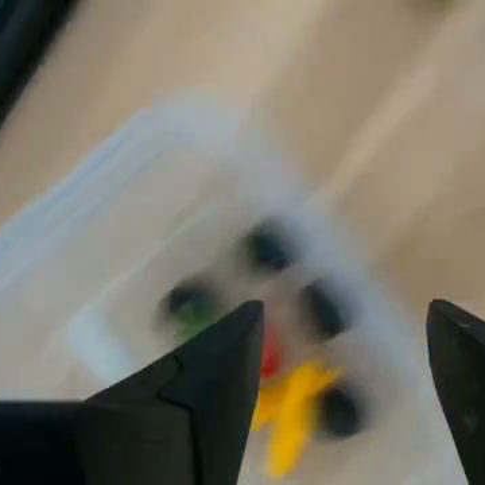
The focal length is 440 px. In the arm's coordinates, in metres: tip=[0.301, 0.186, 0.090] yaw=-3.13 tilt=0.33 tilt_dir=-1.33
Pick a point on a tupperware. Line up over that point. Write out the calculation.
Tupperware: pixel (49, 271)
Where the gripper would land: (345, 281)
Offset right in the image ≈ -0.149 m
Offset up in the image ≈ 0.005 m
Image right, in the arm's axes = (cos(yaw), sin(yaw)) = (cos(-3.13), sin(-3.13)) = (-1.000, -0.012)
Image up, in the arm's axes = (-sin(yaw), cos(yaw)) = (0.012, -1.000)
Move = offset right × image right + offset up × image up = -0.149 × (-1.000, -0.012) + 0.005 × (0.012, -1.000) = (0.149, -0.003) m
Goal = tip + move = (0.301, 0.186) + (0.149, -0.003) = (0.450, 0.183) m
Length of the move = √(0.149² + (-0.003)²) = 0.149 m
Lined up to begin with (within 0.02 m)? 0.149 ≥ 0.02, so no
